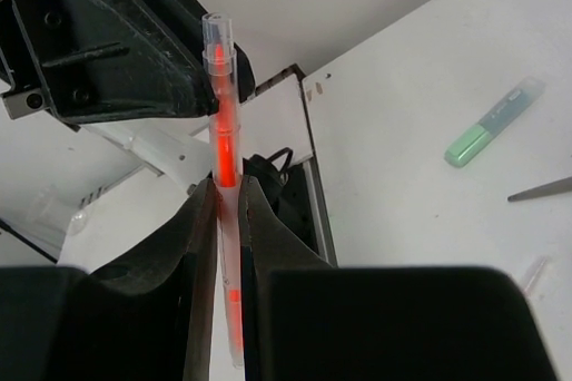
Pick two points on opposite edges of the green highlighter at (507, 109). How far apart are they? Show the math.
Actual span ≈ 12.6 cm
Edges: (448, 163), (540, 80)
Span in pixels = √((540 − 448)² + (163 − 80)²) = 124 px
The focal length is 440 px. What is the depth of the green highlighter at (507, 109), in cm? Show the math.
Depth = focal length × actual span / span in pixels = 440 × 12.6 / 124 = 44.7 cm
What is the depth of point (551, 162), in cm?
39.1
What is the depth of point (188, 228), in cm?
9.7
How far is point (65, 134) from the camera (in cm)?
86.5
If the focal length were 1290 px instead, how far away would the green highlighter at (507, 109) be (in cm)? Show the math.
Depth = focal length × actual span / span in pixels = 1290 × 12.6 / 124 = 131.1 cm
